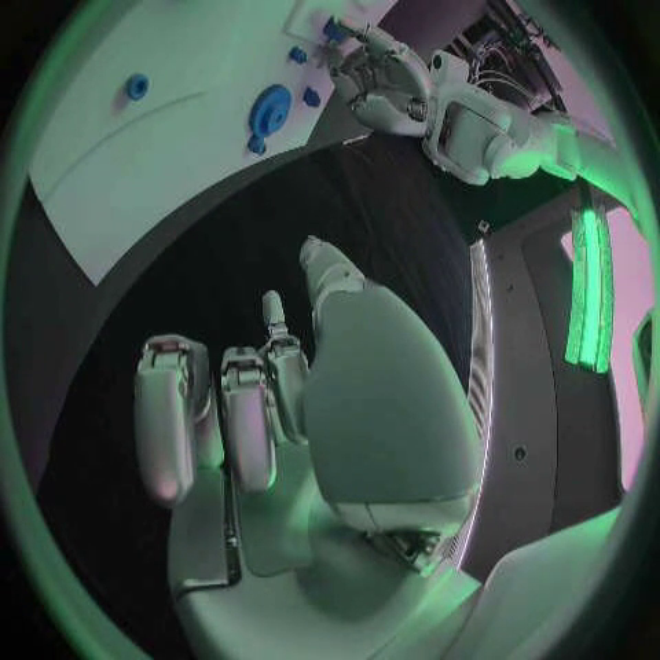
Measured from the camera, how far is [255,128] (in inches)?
6.52
